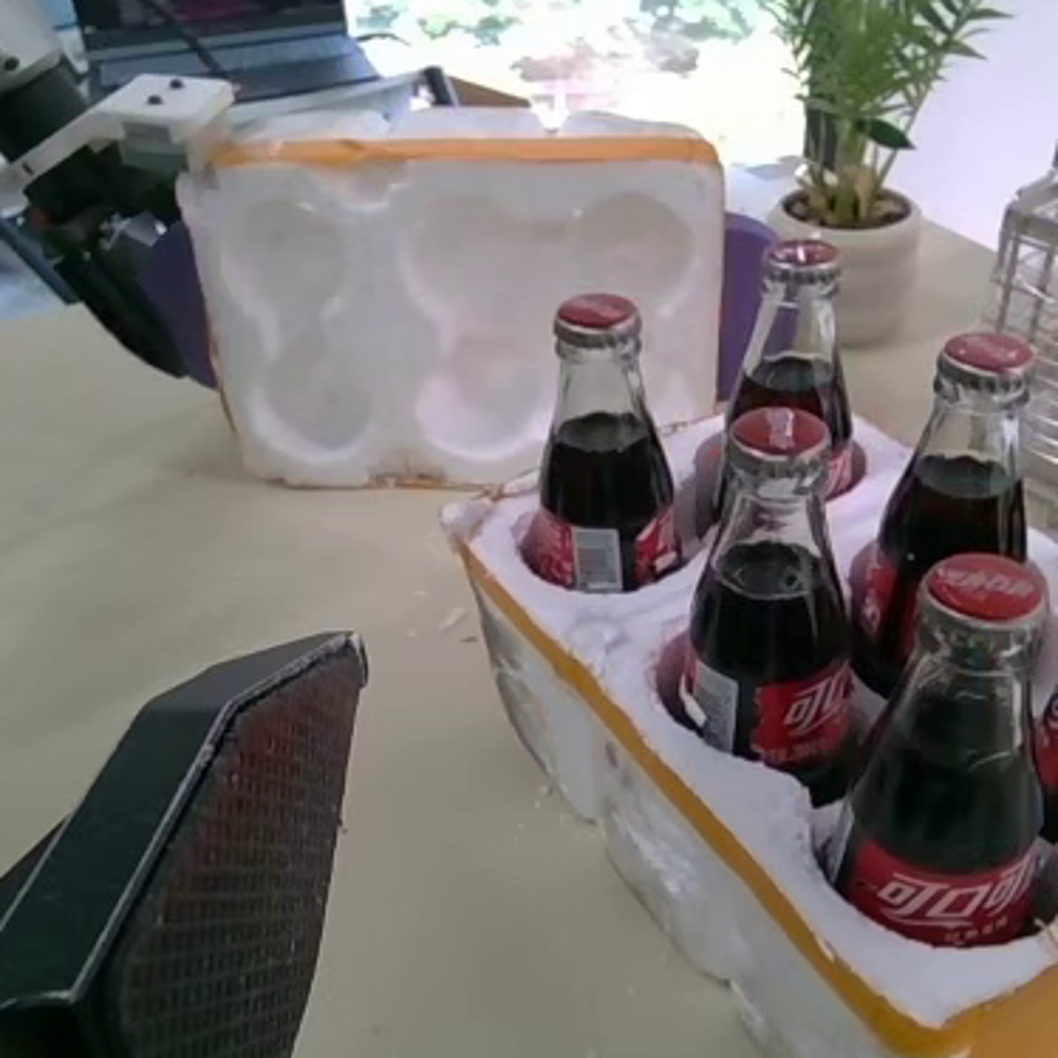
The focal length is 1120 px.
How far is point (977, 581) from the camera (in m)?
0.243
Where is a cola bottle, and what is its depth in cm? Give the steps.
Pixel: (601, 530)
Endpoints: (601, 295), (601, 589)
Span in the image = 589 - 295 = 294 px
Physical span: about 9.8 cm
Depth = focal length * physical span / span in the image = 1120 * 9.8 / 294 = 37.3 cm
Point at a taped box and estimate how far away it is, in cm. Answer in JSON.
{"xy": [917, 1045], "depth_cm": 25.5}
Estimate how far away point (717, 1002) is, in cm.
36.5
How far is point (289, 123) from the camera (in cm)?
50.9
